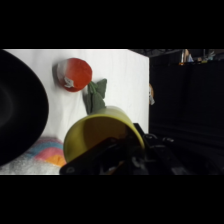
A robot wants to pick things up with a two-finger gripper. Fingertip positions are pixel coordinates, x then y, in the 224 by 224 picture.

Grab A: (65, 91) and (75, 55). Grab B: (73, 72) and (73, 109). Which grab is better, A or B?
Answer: A

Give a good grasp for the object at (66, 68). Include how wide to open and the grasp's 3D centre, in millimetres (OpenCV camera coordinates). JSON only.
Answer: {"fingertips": [[67, 54], [79, 93]], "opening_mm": 90, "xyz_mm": [-90, -90, 285]}

